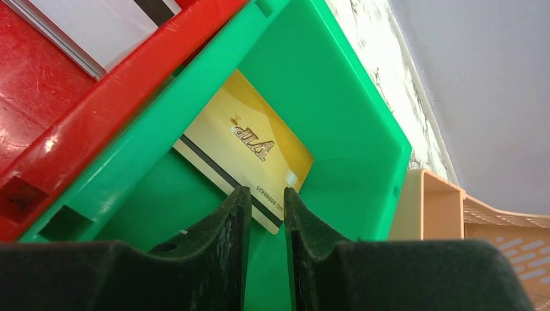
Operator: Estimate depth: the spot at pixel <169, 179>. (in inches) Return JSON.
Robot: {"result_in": 5.8}
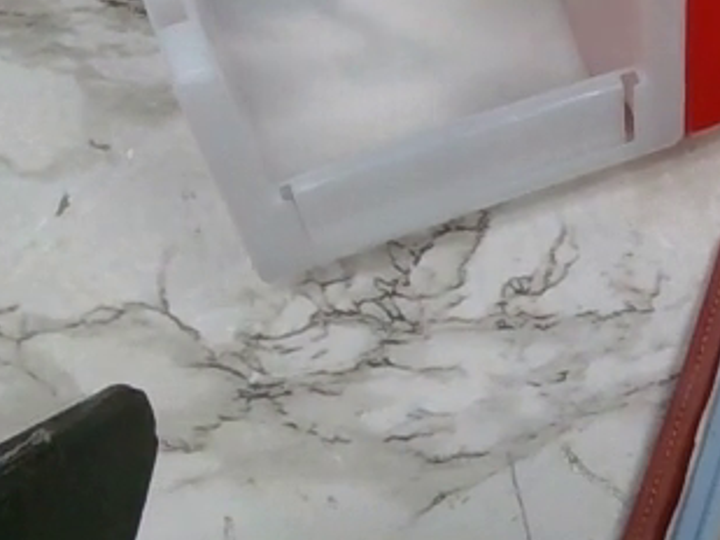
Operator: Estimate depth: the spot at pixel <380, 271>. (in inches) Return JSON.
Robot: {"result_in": 11.6}
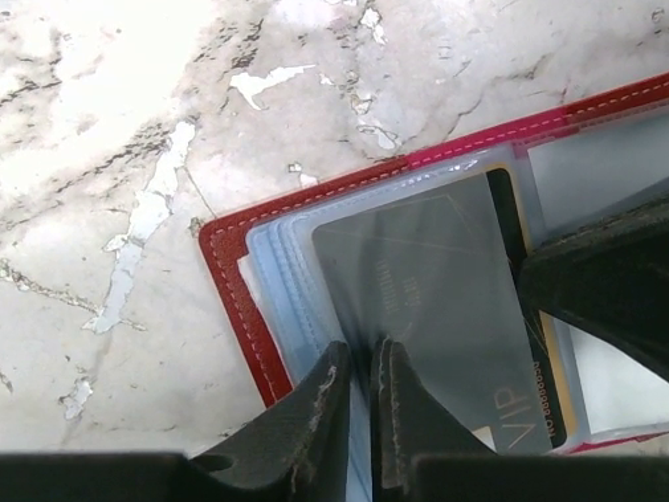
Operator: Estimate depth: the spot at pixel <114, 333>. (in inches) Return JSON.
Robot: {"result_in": 6.3}
